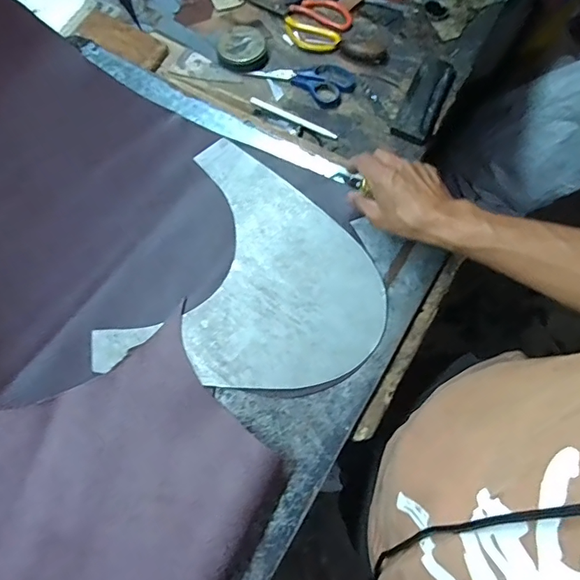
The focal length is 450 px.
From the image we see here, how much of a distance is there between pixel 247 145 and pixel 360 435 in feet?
1.344

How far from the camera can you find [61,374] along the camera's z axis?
0.538m

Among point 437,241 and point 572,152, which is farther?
point 572,152

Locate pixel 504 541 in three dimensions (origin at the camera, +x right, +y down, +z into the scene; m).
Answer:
(0.122, 0.144, 0.260)

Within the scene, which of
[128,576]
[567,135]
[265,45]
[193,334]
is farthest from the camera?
[567,135]

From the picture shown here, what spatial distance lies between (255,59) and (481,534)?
26.14 inches

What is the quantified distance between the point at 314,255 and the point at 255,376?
0.550 ft

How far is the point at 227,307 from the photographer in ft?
1.838

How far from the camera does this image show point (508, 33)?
1.086 meters

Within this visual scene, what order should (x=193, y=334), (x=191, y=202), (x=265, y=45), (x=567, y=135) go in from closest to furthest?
(x=193, y=334)
(x=191, y=202)
(x=265, y=45)
(x=567, y=135)

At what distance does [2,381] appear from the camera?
537 mm

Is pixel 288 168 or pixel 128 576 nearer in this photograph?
pixel 128 576

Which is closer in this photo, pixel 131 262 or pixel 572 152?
pixel 131 262

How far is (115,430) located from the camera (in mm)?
511

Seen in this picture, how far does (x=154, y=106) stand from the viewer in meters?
0.661

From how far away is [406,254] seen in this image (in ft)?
1.870

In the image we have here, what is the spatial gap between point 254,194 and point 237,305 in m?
0.155

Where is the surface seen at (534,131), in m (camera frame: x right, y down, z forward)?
(0.597, -0.387, 1.112)

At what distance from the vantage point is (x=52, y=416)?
0.517m

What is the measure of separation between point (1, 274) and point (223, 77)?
42.7 cm

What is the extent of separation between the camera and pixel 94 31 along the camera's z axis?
0.708m

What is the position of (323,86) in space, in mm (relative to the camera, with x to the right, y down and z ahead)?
(51, -309, 690)

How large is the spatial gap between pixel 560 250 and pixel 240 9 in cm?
62.3
